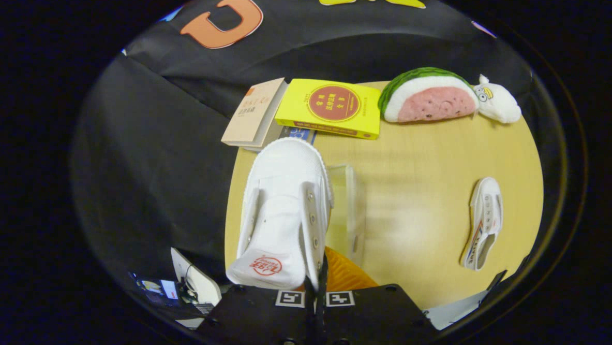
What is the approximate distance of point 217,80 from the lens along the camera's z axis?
0.567m

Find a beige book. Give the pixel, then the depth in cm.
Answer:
(253, 113), 46.0 cm

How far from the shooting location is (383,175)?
0.361 metres

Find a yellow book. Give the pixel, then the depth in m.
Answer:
(330, 108), 0.393 m

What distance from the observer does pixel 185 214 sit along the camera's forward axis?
2.291 feet

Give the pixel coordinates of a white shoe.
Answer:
[285, 213]

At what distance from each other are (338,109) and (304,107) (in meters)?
0.087

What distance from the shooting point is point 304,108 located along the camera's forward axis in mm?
403

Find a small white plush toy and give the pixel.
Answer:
(497,103)

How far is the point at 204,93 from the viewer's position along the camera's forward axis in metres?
0.645

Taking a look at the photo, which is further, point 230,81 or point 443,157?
point 230,81

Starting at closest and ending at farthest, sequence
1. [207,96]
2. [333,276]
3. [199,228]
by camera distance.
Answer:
1. [333,276]
2. [207,96]
3. [199,228]

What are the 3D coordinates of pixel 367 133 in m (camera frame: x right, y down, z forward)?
(0.148, -0.109, 0.380)

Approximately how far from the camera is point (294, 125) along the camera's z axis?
1.391 feet

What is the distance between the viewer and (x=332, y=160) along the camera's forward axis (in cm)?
43.0

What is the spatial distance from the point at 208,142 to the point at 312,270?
0.921 m

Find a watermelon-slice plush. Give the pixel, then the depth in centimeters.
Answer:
(429,98), 26.2 centimeters

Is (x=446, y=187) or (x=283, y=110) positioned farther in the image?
(x=283, y=110)

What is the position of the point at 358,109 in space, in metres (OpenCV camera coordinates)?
(0.131, -0.187, 0.383)

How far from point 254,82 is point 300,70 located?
0.214 m

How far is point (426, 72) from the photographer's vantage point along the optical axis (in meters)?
0.240

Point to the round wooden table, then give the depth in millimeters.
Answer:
(428, 202), 291 millimeters

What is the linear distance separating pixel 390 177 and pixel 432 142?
164mm
